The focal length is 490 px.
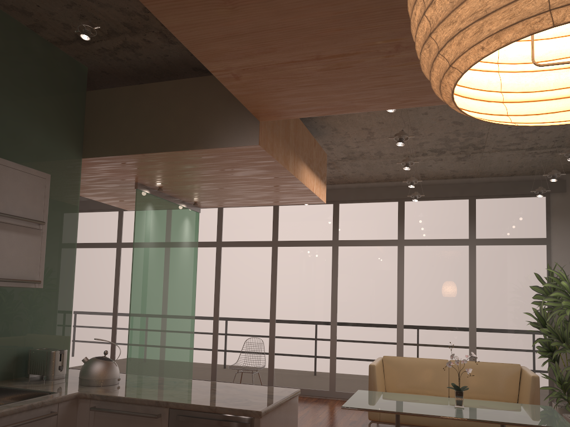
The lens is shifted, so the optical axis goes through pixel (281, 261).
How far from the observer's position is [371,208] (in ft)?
25.3

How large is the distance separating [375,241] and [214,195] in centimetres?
318

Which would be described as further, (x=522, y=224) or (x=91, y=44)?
(x=522, y=224)

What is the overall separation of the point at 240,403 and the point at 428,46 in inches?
98.5

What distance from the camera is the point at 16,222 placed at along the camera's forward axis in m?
2.97

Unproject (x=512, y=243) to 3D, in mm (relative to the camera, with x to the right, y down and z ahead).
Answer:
(3309, -248, 7021)

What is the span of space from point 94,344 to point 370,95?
302 inches

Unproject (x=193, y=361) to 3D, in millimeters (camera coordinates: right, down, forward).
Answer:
(-1501, 1726, 8429)

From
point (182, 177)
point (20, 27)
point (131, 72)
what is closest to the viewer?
point (20, 27)

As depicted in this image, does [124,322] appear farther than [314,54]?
Yes

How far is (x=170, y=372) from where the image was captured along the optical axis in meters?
5.45

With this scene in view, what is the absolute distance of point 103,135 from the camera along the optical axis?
13.2 feet

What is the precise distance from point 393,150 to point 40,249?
4346 mm

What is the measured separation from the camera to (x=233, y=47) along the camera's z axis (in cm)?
254

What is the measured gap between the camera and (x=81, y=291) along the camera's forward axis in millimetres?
9291

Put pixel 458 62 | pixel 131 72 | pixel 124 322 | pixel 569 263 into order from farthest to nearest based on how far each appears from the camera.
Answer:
pixel 124 322, pixel 569 263, pixel 131 72, pixel 458 62

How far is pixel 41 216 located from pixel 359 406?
3.05 metres

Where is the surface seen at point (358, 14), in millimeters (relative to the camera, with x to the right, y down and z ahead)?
(349, -1115, 2215)

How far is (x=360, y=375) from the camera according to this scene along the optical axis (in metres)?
7.53

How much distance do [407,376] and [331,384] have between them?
5.93ft

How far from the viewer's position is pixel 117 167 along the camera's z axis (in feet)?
14.1

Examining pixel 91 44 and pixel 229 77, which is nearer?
pixel 229 77

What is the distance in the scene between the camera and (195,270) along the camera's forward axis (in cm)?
598
